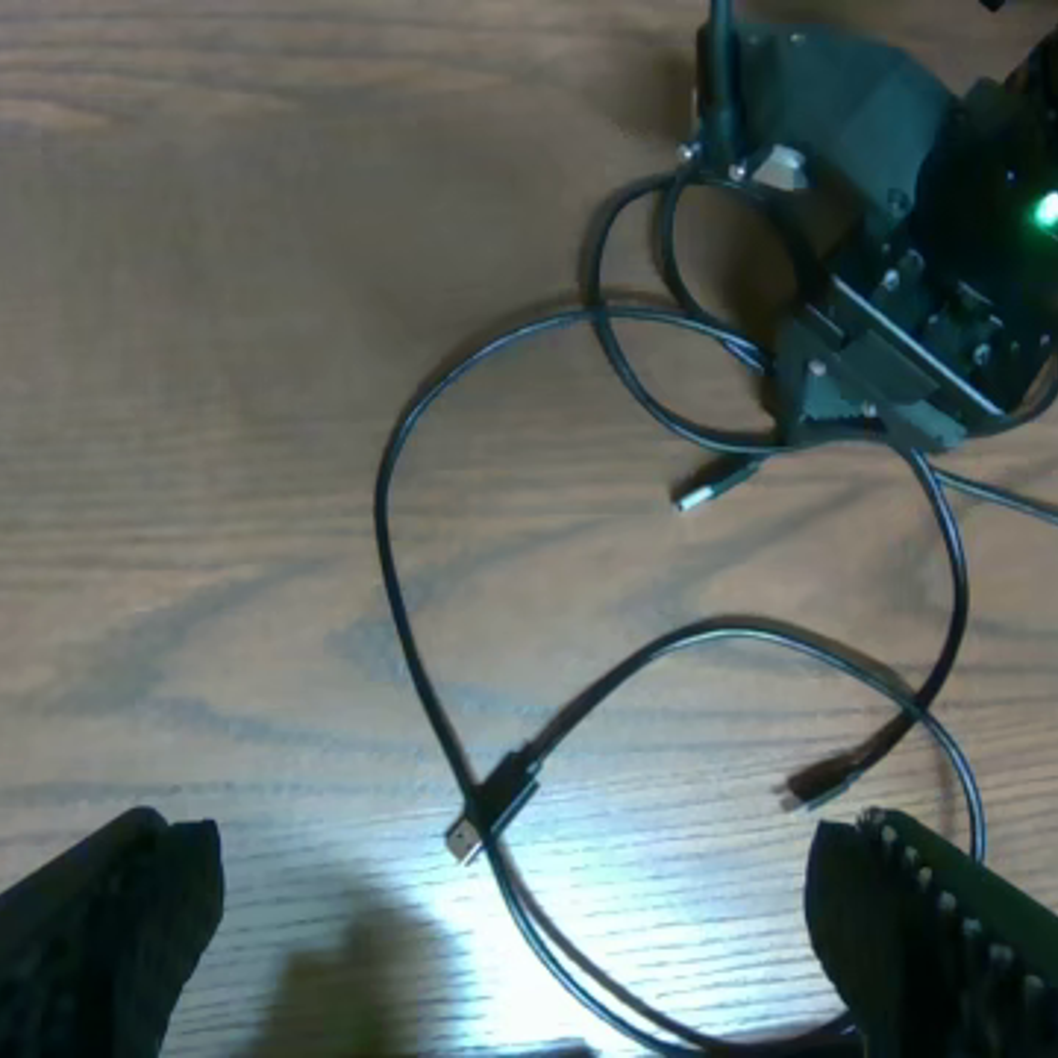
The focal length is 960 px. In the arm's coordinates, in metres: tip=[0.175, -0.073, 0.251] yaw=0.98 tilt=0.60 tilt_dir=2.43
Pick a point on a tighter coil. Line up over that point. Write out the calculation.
Tighter coil: at (703, 324)
Where the gripper would land: (455, 720)
Offset right in the image ~ 0.093 m
Offset up in the image ~ 0.155 m
Image right, in the arm's axes = (cos(yaw), sin(yaw)) = (cos(0.98), sin(0.98)) = (0.557, 0.830)
Image up, in the arm's axes = (-sin(yaw), cos(yaw)) = (-0.830, 0.557)
Move = offset right * image right + offset up * image up = 0.093 * (0.557, 0.830) + 0.155 * (-0.830, 0.557) = (-0.077, 0.164) m
Goal = tip + move = (0.175, -0.073) + (-0.077, 0.164) = (0.098, 0.091) m
Distance to move = sqrt((-0.077)**2 + 0.164**2) = 0.181 m
Already lined up (within 0.02 m)? 0.181 >= 0.02, so no
